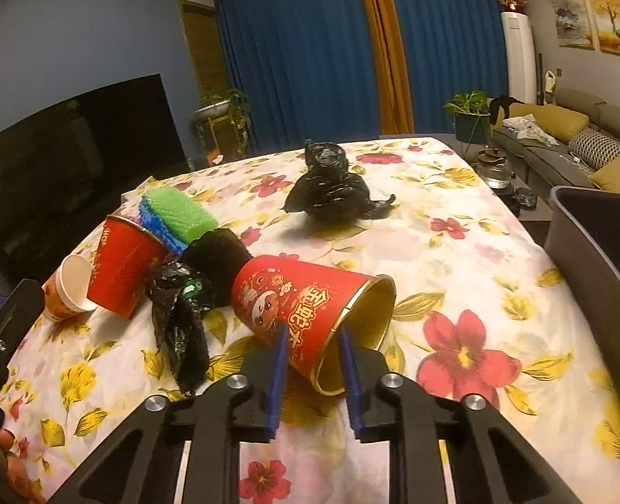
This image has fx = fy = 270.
Which is closest to the camera between the crumpled black bag near (182, 324) and the floral table near (471, 257)?
The crumpled black bag.
Of the two, pixel (431, 66) and the tipped red paper cup near (311, 310), which is closest to the camera?
The tipped red paper cup near (311, 310).
What's the distance between pixel (376, 111) and the floral table near (471, 257)? I need it in centimetres.
Approx. 304 cm.
Could you check which is nearer to the camera, pixel (376, 111) or pixel (234, 266)?
Pixel (234, 266).
Pixel (137, 82) or pixel (449, 229), which one's closer?
Pixel (449, 229).
If I'm looking through this camera, how far away is pixel (106, 364)? I need it in centimetres.
Approx. 18 cm.
